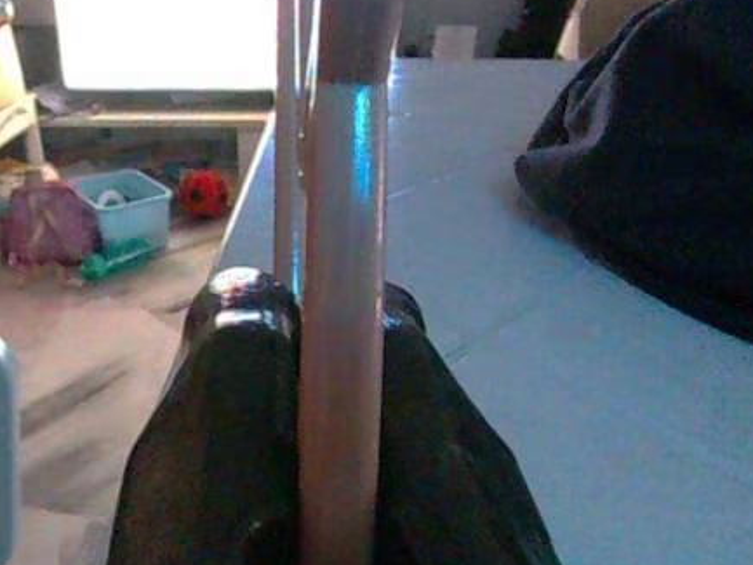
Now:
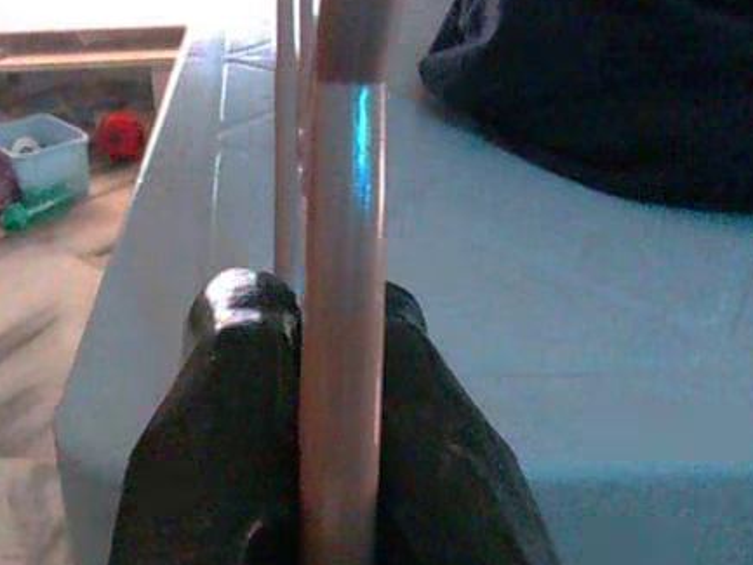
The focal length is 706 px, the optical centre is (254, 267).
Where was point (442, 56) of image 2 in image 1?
[542, 155]
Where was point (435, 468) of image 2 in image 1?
on the gripper
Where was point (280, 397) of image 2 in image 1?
on the gripper
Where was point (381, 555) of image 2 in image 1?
on the gripper
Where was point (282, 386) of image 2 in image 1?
on the gripper
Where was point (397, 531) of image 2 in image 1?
on the gripper
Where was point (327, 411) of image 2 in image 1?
on the gripper
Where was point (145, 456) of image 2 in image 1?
on the gripper
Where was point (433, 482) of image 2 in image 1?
on the gripper
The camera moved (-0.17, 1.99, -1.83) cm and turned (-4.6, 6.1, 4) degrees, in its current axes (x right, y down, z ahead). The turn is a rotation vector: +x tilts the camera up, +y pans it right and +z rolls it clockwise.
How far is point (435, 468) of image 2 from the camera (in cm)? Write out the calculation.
Match in image 1: it moves with the camera, so can't triangulate
Estimated depth ≈ 6.0 cm
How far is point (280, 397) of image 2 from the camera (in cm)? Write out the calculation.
Match in image 1: it moves with the camera, so can't triangulate
Estimated depth ≈ 6.6 cm
